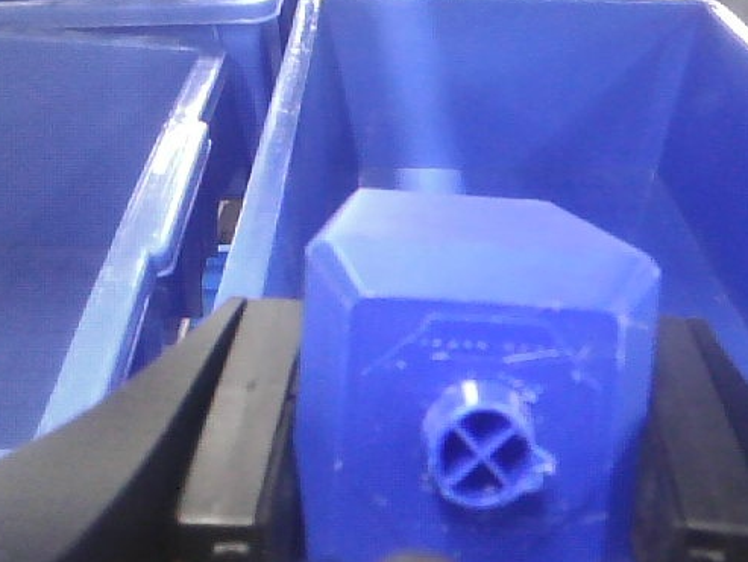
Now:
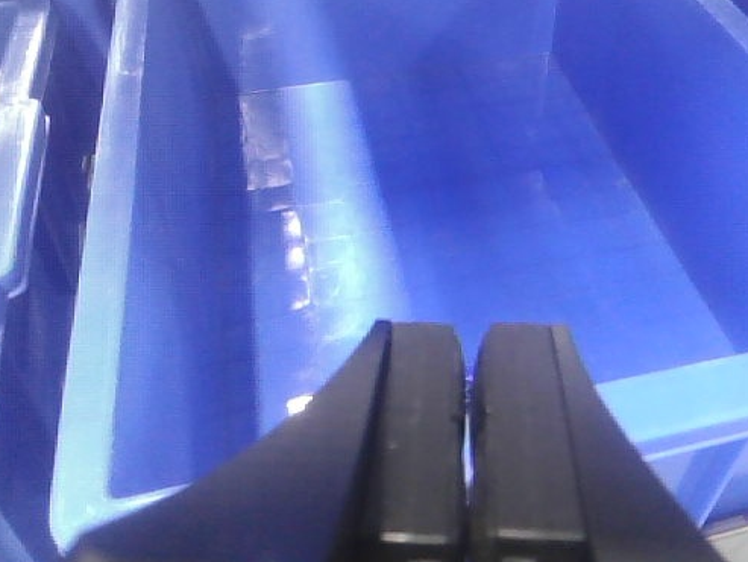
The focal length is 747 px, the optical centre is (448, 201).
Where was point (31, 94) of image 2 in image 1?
[200, 118]
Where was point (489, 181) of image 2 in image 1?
hidden
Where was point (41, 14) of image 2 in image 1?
[217, 60]
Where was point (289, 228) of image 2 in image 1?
hidden
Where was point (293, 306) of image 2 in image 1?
hidden
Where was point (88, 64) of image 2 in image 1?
[243, 118]
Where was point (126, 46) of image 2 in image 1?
[288, 90]
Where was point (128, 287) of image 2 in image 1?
[267, 279]
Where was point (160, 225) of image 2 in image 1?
[292, 244]
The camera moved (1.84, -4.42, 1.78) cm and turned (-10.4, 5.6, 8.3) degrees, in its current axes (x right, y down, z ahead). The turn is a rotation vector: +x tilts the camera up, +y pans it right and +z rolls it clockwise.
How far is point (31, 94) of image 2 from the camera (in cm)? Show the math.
Match in image 1: (200, 118)
Lens distortion: small
With the camera's turn undone = (200, 118) rotated by (10.4, -5.6, -8.3) degrees = (85, 16)
Disparity in y = 16 - 94 = -78 px
Pixels from centre = 16 - 201 = -185 px
Depth = (focal length × move down - pixels from centre × move ahead) / disparity = (747 × (-4.42) - (-185) × 1.78) / (-78) = (-3301.74 - (-329.3)) / (-78) = -2972.44 / (-78) = 38.1 cm
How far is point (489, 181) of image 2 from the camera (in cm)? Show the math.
Match in image 1: hidden, so can't triangulate
Depth by eye ≈ 57.3 cm
